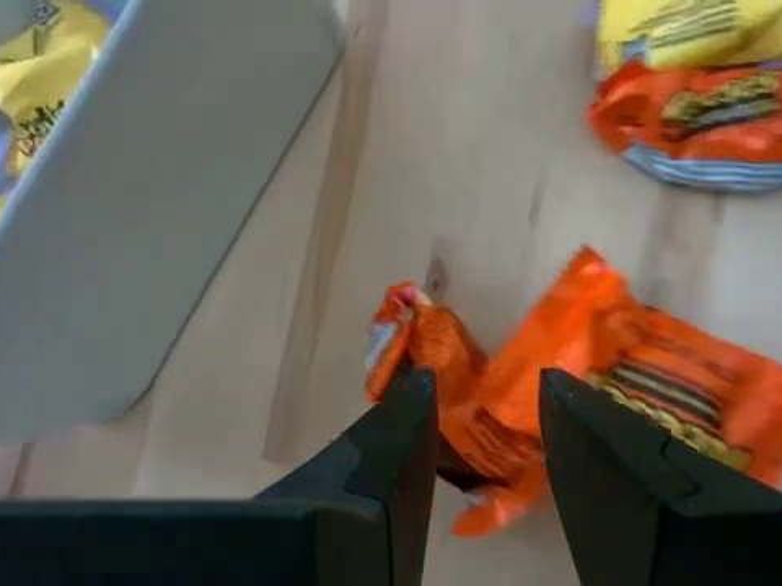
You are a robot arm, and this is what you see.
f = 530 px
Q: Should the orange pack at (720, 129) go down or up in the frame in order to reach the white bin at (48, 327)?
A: down
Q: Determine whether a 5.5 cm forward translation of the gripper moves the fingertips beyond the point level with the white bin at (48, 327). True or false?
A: true
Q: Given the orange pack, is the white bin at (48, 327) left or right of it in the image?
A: left
